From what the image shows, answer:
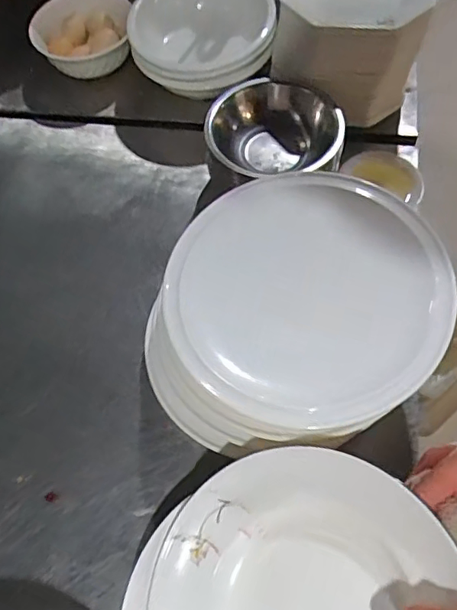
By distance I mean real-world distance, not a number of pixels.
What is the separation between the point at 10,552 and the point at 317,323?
421 millimetres

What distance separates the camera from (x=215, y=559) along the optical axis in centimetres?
53.6

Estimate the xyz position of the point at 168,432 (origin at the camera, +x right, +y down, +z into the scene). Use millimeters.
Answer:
(-72, 152, 652)

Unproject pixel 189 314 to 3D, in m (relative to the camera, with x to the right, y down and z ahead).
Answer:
(-0.040, 0.010, 0.552)

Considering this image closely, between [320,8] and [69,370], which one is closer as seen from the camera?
[69,370]

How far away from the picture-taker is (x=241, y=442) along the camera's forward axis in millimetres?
570

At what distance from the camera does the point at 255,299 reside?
22.67 inches

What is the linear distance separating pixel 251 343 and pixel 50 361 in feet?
0.99

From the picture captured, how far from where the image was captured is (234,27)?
0.88m

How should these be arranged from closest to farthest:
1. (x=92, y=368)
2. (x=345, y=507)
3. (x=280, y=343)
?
(x=345, y=507) < (x=280, y=343) < (x=92, y=368)

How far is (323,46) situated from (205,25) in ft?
0.73

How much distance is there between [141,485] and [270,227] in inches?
13.05

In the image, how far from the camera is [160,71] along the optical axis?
82.9 cm

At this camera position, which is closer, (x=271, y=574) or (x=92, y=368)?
(x=271, y=574)

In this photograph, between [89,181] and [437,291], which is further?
[89,181]

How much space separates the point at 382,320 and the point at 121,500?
356mm

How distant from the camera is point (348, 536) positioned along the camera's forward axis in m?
0.50

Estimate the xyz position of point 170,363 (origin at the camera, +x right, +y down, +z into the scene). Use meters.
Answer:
(-0.060, 0.061, 0.566)

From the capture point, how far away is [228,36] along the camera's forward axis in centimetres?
87.8

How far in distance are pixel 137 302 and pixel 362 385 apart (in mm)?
347

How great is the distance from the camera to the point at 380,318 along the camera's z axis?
22.23 inches

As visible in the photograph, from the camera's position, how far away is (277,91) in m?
0.76

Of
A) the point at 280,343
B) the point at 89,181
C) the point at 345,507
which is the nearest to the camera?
the point at 345,507
